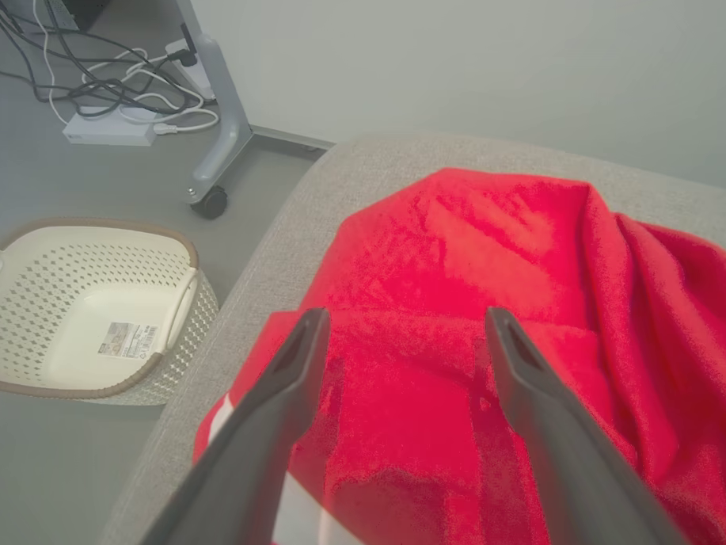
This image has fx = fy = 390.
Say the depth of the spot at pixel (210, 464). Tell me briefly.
6.5 cm or so.
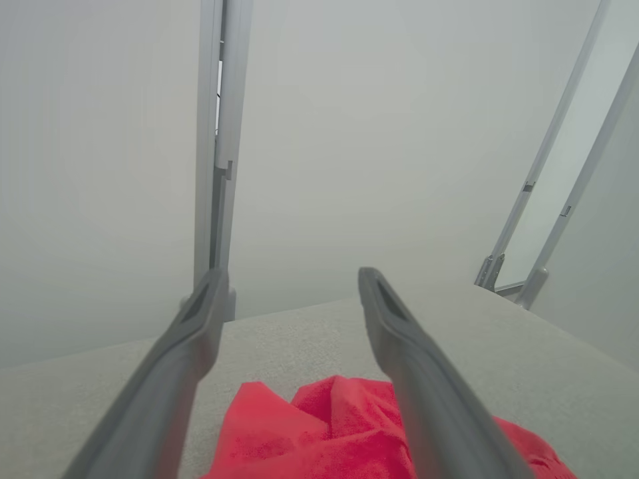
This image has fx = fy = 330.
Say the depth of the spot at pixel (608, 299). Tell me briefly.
90.9 cm or so.
